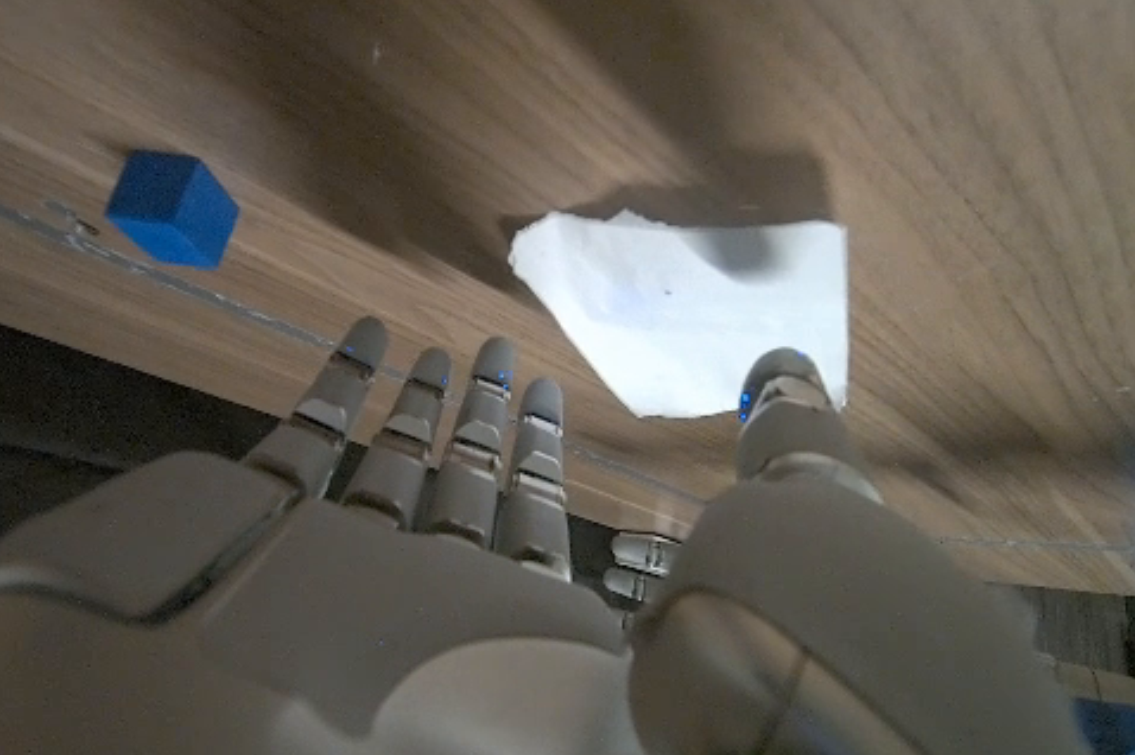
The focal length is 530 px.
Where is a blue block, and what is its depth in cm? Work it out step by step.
Position in the image: (174, 212)
Edge pixels: (154, 258), (194, 157)
Span in the image = sqrt((194 - 154)^2 + (258 - 157)^2) = 109 px
True span ≈ 3.6 cm
Distance from the camera = focal length * true span / span in the image = 530 * 3.6 / 109 = 17.5 cm
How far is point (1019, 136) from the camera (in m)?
0.111
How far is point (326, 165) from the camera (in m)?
0.165
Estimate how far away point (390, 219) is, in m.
0.185
